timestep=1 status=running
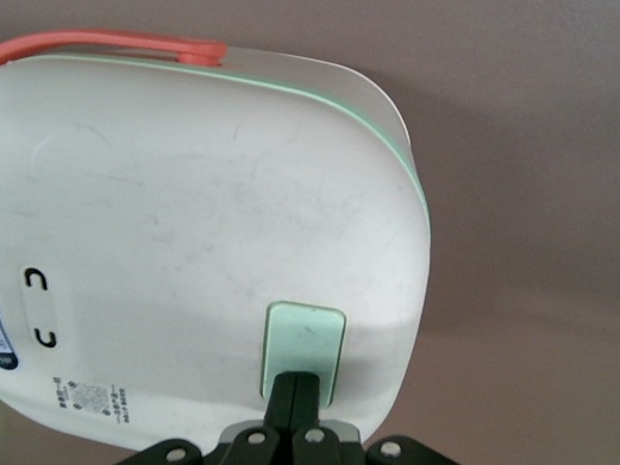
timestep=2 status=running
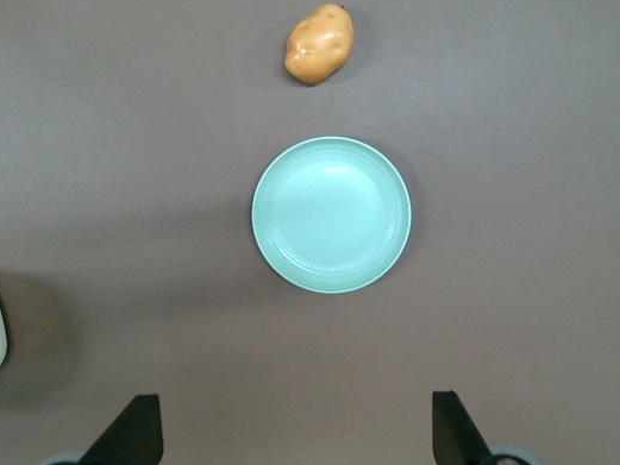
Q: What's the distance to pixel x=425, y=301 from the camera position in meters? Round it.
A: 0.61 metres
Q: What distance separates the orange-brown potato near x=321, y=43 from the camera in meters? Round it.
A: 0.50 metres
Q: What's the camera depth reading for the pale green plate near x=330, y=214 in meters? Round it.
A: 0.58 metres
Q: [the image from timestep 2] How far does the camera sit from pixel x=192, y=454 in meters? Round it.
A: 0.67 metres
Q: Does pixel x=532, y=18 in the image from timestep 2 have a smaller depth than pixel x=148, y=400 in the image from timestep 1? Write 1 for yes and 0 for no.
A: 0
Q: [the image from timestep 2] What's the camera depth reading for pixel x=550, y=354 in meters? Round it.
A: 0.61 metres
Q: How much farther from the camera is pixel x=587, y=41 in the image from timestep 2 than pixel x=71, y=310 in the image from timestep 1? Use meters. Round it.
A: 0.37 metres
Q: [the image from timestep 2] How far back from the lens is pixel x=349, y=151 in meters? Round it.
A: 0.56 metres
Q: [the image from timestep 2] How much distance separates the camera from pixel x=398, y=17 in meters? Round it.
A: 0.54 metres
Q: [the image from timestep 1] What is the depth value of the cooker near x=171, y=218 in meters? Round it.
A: 0.14 metres
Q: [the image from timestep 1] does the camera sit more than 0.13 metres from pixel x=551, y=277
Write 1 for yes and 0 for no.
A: 1
